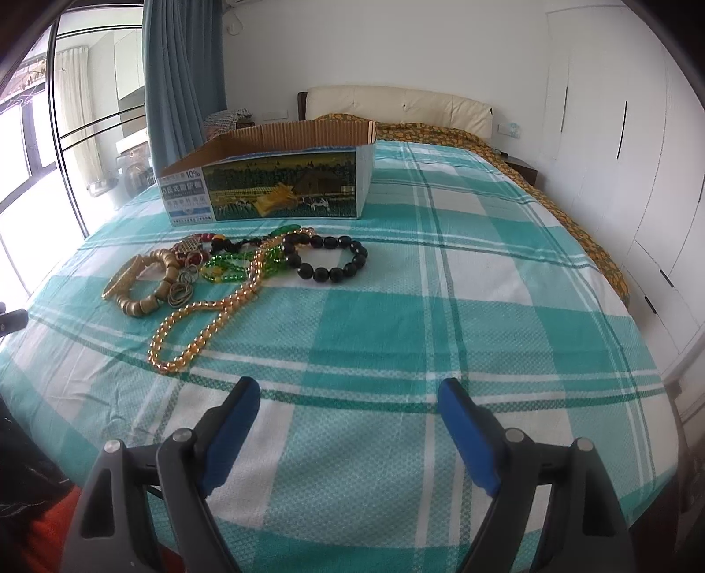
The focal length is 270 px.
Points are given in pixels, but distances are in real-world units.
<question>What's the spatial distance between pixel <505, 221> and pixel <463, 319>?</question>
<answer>21.8 cm</answer>
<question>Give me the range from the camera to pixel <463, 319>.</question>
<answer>18.8 cm</answer>
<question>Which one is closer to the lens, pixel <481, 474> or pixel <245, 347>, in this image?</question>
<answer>pixel <481, 474></answer>
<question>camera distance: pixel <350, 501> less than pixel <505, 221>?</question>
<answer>yep</answer>
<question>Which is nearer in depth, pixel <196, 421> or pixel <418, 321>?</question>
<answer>pixel <196, 421></answer>
